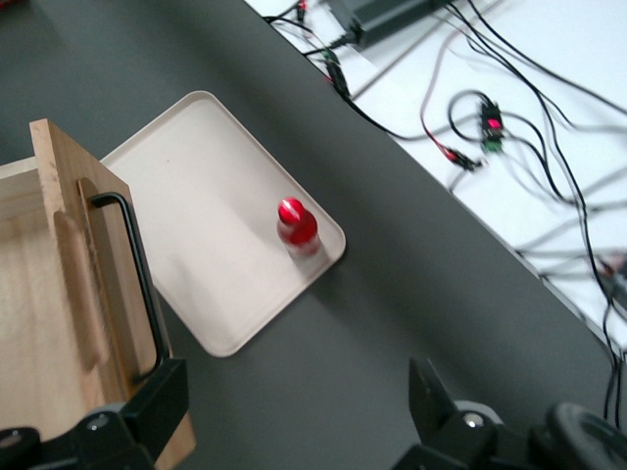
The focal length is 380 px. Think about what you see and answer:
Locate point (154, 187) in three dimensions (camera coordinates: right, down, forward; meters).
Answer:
(-0.268, -0.079, 0.617)

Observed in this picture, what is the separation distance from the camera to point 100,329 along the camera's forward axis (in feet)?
0.90

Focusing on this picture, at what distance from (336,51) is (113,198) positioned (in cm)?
49.9

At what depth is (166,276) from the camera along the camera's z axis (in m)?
0.58

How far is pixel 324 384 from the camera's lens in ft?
1.80

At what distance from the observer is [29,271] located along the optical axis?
0.37 m

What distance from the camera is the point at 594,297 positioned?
22.26 inches

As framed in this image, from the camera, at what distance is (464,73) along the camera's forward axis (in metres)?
0.65

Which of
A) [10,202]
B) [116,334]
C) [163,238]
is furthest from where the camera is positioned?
[163,238]

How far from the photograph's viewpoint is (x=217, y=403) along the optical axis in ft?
1.79

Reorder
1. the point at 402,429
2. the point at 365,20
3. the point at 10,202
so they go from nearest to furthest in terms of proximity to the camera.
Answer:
the point at 10,202 → the point at 402,429 → the point at 365,20

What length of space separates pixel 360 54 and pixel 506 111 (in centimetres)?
27.0

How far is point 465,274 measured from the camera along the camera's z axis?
0.58 meters

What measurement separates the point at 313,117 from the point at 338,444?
1.667ft

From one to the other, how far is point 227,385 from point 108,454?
1.674 feet

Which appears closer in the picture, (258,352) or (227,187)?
(258,352)

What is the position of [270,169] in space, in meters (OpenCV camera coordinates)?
(-0.077, -0.108, 0.621)

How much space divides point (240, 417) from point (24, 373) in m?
0.28

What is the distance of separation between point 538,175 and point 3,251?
0.72 m

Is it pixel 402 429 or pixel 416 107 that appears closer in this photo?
pixel 402 429

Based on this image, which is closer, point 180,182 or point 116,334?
point 116,334

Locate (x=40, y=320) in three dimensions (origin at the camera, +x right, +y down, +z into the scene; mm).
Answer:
(-264, 81, 355)

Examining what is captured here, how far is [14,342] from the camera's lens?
1.156 feet
